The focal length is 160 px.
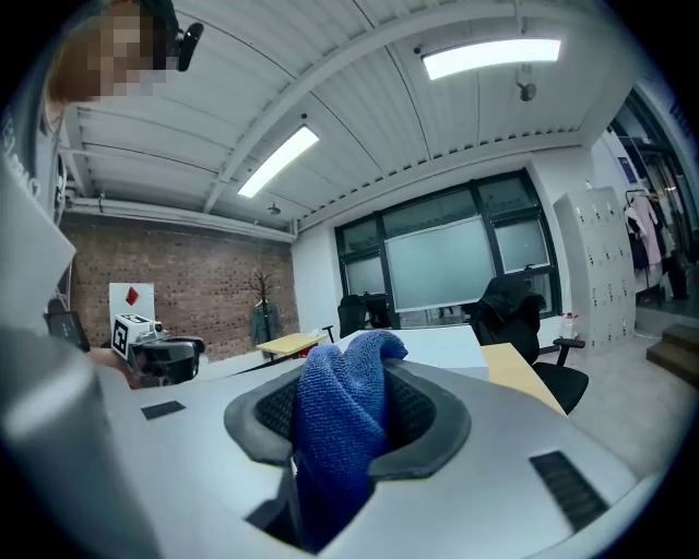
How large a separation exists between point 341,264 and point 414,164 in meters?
2.23

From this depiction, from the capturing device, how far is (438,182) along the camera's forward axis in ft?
7.12

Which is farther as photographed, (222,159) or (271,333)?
(271,333)

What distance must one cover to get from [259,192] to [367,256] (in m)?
2.20

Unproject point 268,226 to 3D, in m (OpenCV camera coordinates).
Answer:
(-1.755, -1.168, 3.448)

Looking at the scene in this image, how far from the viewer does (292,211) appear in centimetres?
312.7

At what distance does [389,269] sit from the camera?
288.2 cm

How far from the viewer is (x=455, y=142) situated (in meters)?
1.63

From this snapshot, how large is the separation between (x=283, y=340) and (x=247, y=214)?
2504 mm

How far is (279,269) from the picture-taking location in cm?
345.4

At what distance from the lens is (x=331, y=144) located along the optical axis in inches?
65.73

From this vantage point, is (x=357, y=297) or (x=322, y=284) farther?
(x=322, y=284)

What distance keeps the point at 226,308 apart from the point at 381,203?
10.602ft

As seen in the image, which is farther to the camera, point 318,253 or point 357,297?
point 318,253

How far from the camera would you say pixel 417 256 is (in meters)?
2.65

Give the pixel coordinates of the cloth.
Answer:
(344,426)

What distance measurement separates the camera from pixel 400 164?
213.2 centimetres

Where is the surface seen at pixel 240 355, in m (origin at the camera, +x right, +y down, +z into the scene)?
(-1.846, 1.360, 2.472)
